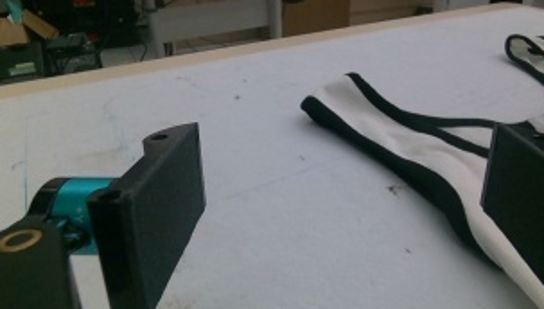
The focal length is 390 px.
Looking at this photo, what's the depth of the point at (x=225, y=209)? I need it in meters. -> about 0.203 meters
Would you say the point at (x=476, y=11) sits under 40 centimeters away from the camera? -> no
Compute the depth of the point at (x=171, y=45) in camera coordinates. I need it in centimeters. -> about 199.5 centimeters
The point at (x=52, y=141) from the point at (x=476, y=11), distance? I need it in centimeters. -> about 56.6 centimeters
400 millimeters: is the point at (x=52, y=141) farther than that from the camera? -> no
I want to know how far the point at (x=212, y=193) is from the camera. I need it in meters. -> about 0.215 meters
